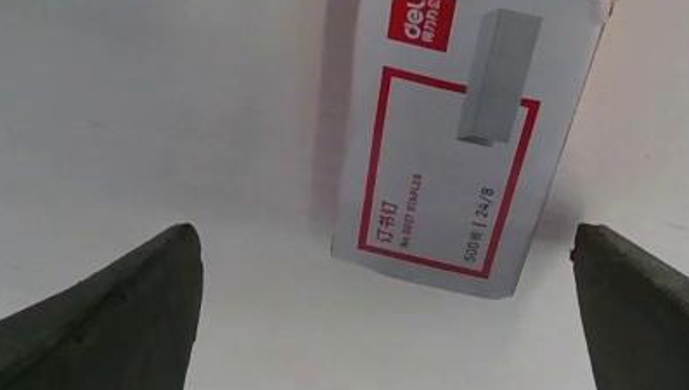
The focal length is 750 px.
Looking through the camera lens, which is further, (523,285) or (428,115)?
(523,285)

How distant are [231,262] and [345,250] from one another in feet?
0.129

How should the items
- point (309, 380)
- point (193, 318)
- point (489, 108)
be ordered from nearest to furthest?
point (489, 108) → point (193, 318) → point (309, 380)

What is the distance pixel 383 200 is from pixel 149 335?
4.9 centimetres

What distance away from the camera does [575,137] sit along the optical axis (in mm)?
138

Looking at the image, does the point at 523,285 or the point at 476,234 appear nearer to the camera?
the point at 476,234

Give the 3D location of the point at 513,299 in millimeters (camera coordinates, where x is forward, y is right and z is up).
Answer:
(170, 39, -24)

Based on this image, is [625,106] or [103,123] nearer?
[625,106]

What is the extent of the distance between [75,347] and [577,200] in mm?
98

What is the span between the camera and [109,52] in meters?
0.150

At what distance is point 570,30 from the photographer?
0.369 feet

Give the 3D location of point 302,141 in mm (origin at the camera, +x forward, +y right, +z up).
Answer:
(154, -8, 11)

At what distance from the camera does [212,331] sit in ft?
0.662

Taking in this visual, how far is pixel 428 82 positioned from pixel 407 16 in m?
0.012

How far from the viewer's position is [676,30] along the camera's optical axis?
0.121 meters

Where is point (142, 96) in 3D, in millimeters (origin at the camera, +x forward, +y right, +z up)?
(155, -41, 20)

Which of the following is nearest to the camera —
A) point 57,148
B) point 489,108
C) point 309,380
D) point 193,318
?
point 489,108

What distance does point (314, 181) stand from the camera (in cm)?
16.0

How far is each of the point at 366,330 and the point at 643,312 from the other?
91 mm

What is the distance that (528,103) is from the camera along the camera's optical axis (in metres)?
0.122

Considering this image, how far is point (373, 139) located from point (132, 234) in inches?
3.03

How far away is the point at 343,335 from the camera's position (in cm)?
19.1

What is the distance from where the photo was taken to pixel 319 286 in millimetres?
181
